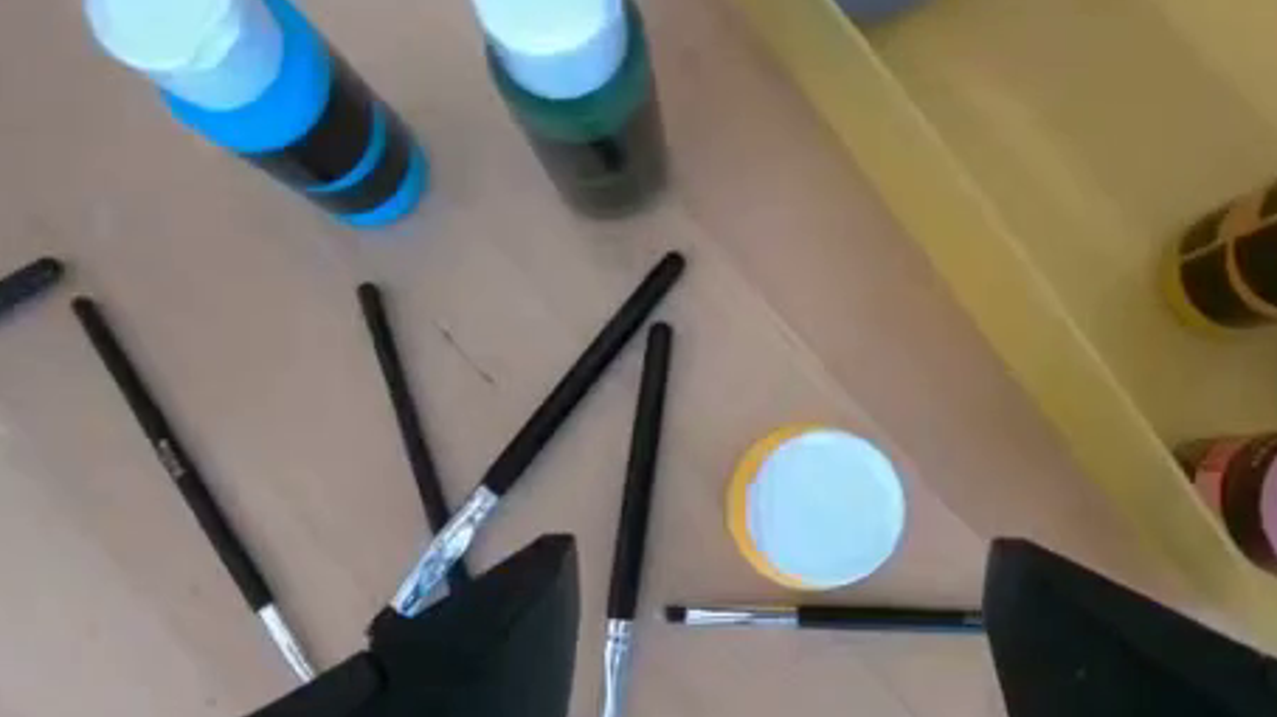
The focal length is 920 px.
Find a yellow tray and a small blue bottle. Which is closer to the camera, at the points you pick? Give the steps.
Yellow tray: pixel (1134, 60), depth ≈ 26.3 cm
Small blue bottle: pixel (209, 32), depth ≈ 16.7 cm
Compare the depths: 16.7 < 26.3
Answer: small blue bottle
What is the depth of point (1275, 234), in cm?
20.6
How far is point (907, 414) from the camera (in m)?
0.258
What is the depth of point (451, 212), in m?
0.263
